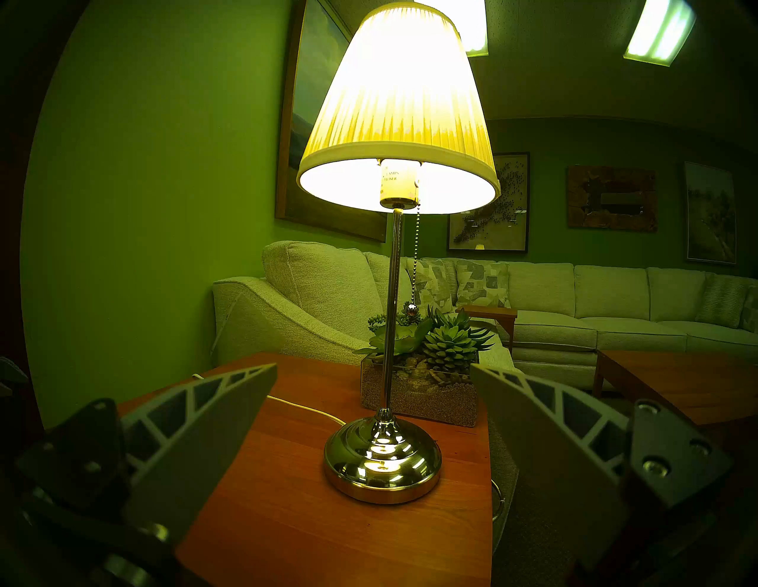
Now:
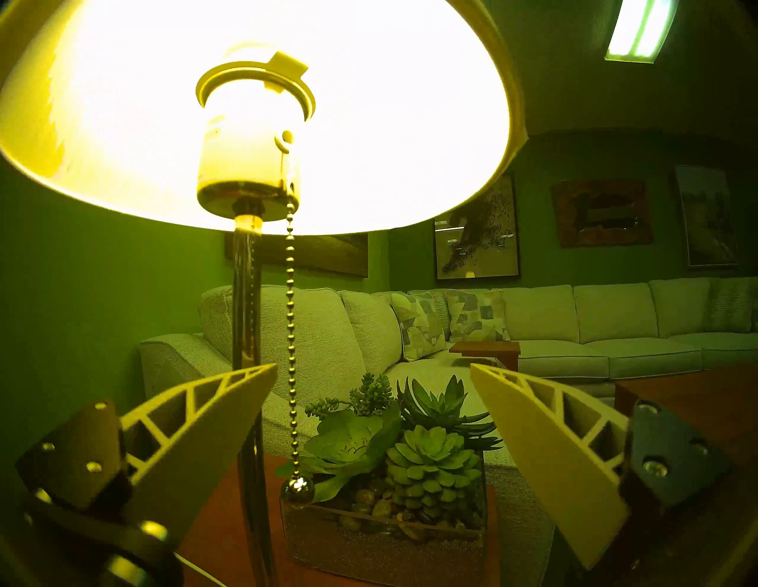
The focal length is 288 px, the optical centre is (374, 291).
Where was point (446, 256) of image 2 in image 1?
[459, 228]
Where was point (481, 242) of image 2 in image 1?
[493, 217]
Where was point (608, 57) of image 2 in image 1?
[626, 56]
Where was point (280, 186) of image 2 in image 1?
[414, 200]
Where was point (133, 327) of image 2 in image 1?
[208, 270]
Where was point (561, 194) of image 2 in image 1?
[573, 177]
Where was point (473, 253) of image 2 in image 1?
[485, 226]
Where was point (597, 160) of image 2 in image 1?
[610, 148]
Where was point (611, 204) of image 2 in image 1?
[620, 191]
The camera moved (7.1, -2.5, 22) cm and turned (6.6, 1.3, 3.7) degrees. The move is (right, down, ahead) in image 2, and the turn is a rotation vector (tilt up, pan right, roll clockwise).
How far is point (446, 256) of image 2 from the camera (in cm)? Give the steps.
Match in image 1: (459, 228)
Lens distortion: small
Without the rotation = (459, 228) rotated by (-6.6, -1.3, -3.7) degrees = (447, 257)
Shift in x = 447 - 446 = 1 px, too small to triangulate
Estimated depth ≈ 282.0 cm
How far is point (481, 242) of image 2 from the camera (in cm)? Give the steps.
Match in image 1: (493, 217)
Lens distortion: small
Without the rotation = (493, 217) rotated by (-6.6, -1.3, -3.7) degrees = (479, 245)
Shift in y = 245 - 242 = 3 px, too small to triangulate
Estimated depth ≈ 270.4 cm
